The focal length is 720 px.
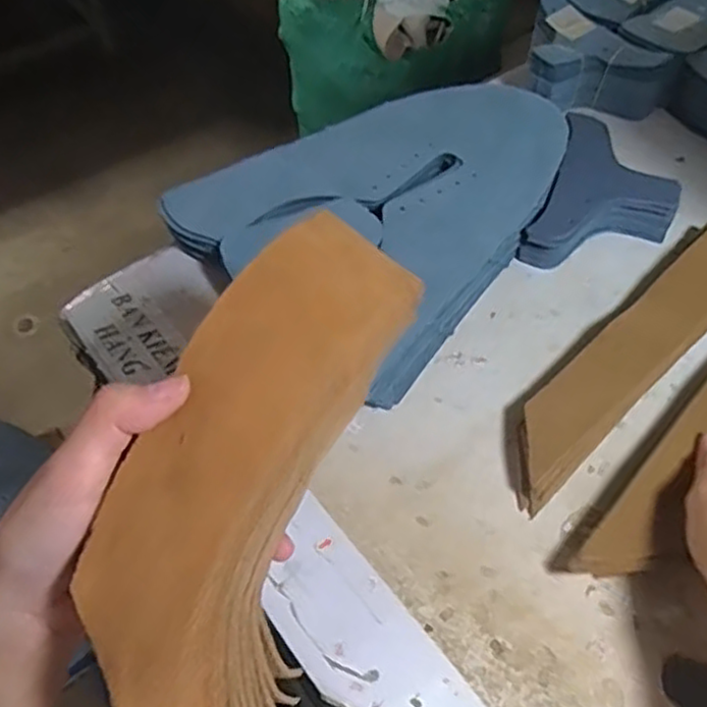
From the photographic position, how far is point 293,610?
1.211 ft

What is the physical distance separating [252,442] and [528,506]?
0.716ft

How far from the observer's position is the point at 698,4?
0.606 metres

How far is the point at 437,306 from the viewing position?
45.6cm

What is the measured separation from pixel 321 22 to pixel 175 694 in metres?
1.098

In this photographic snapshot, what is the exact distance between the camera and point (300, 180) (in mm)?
514

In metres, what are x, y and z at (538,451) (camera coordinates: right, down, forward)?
(0.101, 0.054, 0.396)

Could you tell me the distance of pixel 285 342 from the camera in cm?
25.6

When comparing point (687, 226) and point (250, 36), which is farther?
point (250, 36)

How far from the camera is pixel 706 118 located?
57.8 cm

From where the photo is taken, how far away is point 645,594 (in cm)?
37.1

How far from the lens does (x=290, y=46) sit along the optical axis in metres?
1.203

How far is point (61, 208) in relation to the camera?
175.0 cm

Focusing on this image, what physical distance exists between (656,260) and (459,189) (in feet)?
0.482

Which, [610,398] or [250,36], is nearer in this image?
[610,398]

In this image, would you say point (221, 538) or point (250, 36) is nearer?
point (221, 538)

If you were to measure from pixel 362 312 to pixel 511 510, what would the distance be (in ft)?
0.602

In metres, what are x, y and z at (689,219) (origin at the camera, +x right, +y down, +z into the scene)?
(0.244, -0.098, 0.526)

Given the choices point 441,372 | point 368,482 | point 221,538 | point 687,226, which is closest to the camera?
point 221,538

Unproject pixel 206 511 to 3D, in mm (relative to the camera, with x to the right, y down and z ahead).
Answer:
(-46, 50, 227)

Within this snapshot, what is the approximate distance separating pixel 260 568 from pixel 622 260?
0.376 metres

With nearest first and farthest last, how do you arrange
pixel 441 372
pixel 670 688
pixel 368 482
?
pixel 670 688 < pixel 368 482 < pixel 441 372

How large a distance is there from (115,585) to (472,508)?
22.2 centimetres
